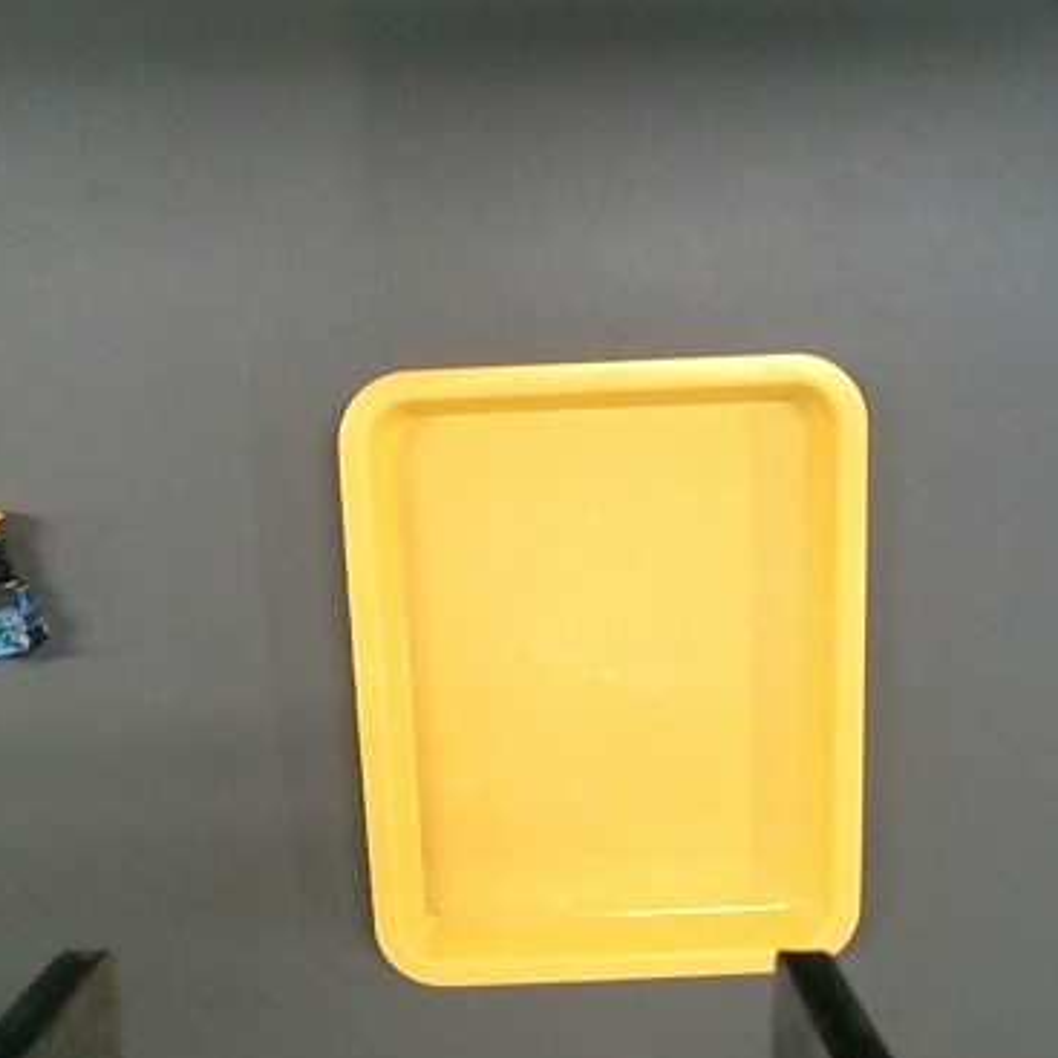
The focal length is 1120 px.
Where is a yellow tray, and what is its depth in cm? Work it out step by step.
Position in the image: (606, 381)
Edges: (600, 365), (626, 978)
Size in pixels = √((626 − 600)² + (978 − 365)²) = 614 px
True size ≈ 33.4 cm
Depth = focal length × true size ÷ size in pixels = 1120 × 33.4 ÷ 614 = 60.9 cm
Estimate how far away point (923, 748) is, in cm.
61.7
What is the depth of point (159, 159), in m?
0.57
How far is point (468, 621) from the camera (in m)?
0.60
